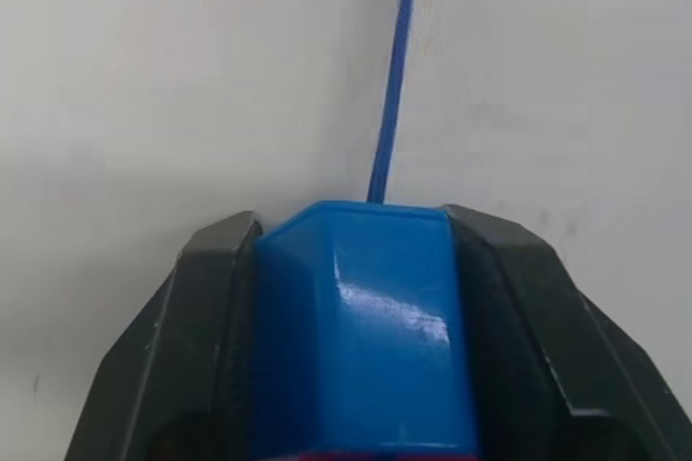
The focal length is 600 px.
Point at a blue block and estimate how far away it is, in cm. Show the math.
Position in the image: (356, 342)
Edge pixels: (356, 204), (364, 457)
Apparent size = √((364 - 356)² + (457 - 204)²) = 253 px
Real size ≈ 3.1 cm
Depth = focal length · real size / apparent size = 600 · 3.1 / 253 = 7.4 cm
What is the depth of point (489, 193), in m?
0.108
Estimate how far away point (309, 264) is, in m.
0.078
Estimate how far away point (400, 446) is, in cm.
6.8
